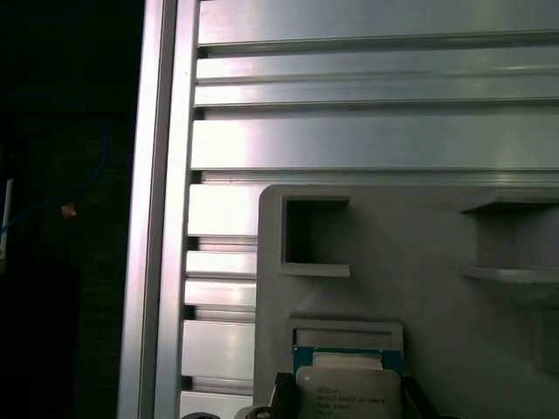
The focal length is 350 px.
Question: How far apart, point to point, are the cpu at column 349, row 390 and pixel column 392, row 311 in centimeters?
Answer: Approximately 6.3cm.

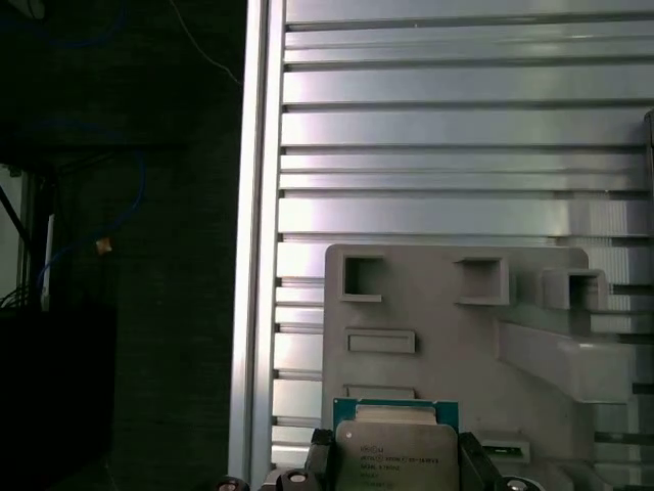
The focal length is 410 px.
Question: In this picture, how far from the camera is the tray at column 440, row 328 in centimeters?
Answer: Approximately 33.6cm.

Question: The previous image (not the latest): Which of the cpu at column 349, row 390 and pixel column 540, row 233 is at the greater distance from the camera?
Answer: Pixel column 540, row 233.

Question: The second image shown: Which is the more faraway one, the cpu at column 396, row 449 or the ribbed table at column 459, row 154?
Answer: The ribbed table.

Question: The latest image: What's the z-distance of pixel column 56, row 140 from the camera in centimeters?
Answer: Approximately 124.7cm.

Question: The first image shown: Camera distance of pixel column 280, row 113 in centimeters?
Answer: Approximately 20.9cm.

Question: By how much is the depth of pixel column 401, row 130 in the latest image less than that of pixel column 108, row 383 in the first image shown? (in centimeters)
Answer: 63.9cm.

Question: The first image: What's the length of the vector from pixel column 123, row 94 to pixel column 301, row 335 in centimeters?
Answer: Approximately 110.4cm.

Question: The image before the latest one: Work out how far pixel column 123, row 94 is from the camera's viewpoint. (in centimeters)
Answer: Approximately 106.3cm.

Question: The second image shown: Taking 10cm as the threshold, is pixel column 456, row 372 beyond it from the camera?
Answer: Yes.

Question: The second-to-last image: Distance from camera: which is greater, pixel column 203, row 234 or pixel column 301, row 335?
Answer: Pixel column 203, row 234.

